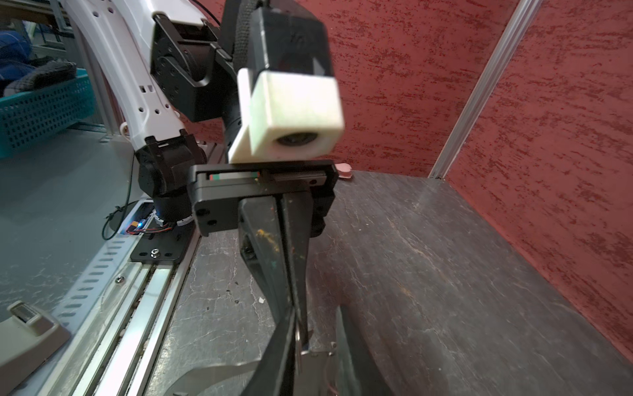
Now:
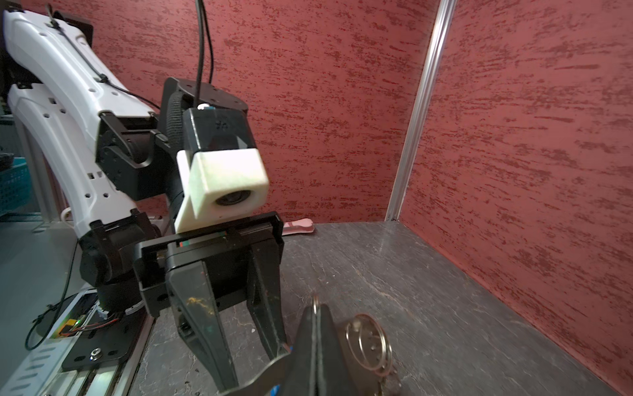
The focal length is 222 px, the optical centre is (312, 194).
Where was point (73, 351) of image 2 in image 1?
[138, 247]
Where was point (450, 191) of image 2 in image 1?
[519, 154]
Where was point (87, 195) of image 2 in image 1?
[140, 109]
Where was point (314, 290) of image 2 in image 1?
[346, 234]
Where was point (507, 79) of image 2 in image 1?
out of view
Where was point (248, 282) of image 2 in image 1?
moved
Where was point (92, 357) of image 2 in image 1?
[152, 255]
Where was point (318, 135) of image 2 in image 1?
[371, 70]
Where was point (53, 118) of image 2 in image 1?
[102, 17]
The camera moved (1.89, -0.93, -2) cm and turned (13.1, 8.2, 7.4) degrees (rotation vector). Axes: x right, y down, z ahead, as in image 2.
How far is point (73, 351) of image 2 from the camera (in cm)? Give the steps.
In image 1: (138, 247)
Lens distortion: small, but non-square pixels can throw off triangulation
Depth: about 29.3 cm
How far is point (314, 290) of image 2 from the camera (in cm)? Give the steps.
In image 1: (346, 234)
Lens distortion: small, but non-square pixels can throw off triangulation
Depth: about 46.6 cm
